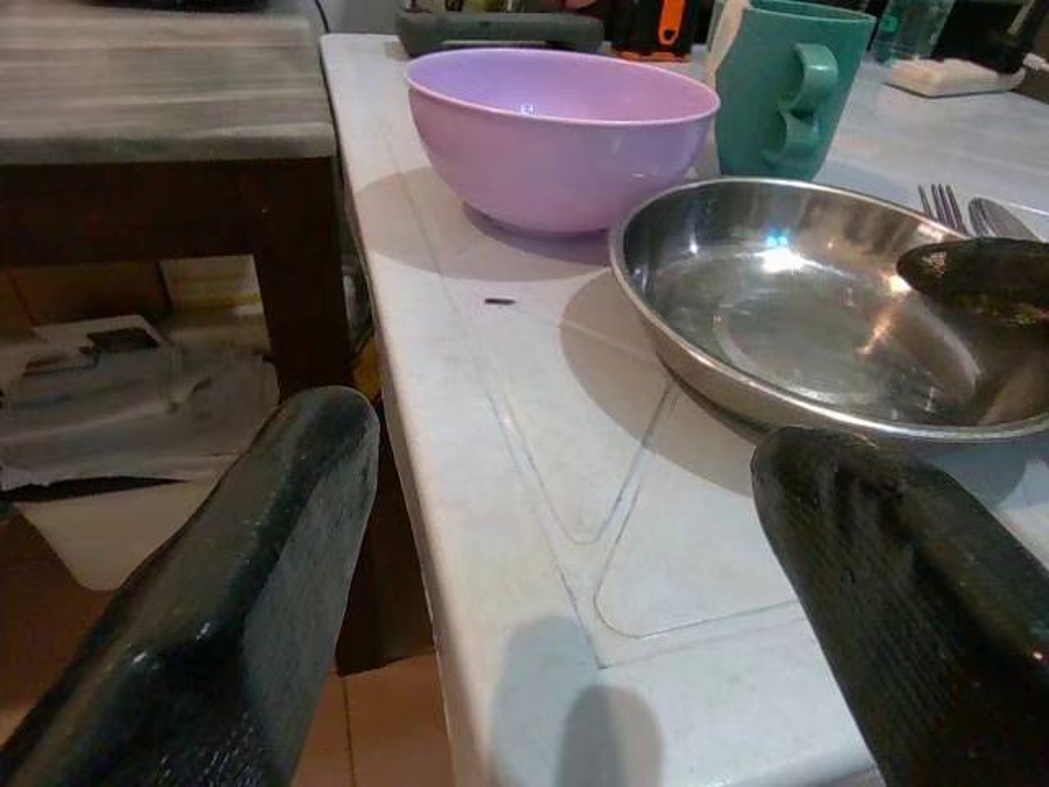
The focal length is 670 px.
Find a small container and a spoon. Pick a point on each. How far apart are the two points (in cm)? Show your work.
Small container: pixel (894, 33), depth ≈ 80.9 cm
Spoon: pixel (992, 279), depth ≈ 24.0 cm
Difference in the image plane ≈ 48.0 cm
Depth difference = 80.9 - 24.0 = 56.9 cm
Straight-line distance = sqrt(difference in the image plane^2 + depth difference^2) = sqrt(48.0^2 + 56.9^2) = 74.4 cm
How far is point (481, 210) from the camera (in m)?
0.311
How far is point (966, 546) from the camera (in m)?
0.065
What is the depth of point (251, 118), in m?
0.434
